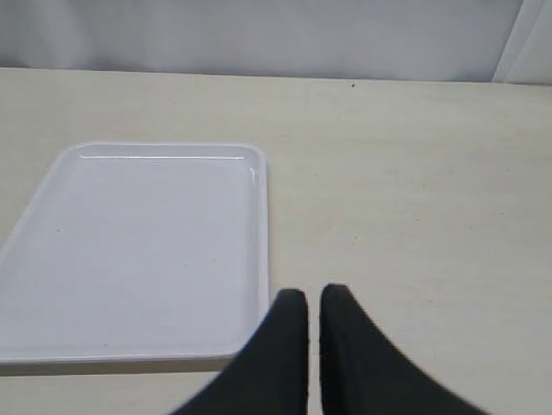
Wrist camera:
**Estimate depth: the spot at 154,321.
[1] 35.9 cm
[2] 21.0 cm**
1

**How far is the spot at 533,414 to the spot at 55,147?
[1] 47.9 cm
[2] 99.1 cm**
1

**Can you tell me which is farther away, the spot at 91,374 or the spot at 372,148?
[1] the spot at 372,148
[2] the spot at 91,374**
1

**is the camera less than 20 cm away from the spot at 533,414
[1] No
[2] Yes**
1

